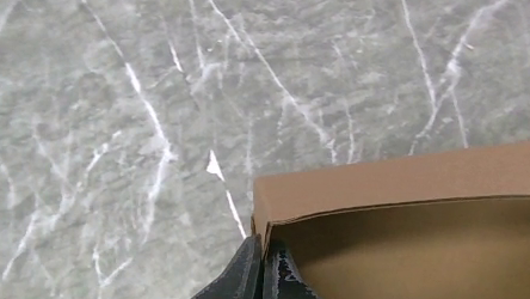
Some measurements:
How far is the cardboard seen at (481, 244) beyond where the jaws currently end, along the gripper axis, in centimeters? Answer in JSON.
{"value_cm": 1.4}

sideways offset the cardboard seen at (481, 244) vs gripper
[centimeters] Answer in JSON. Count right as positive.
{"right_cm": 7.7}

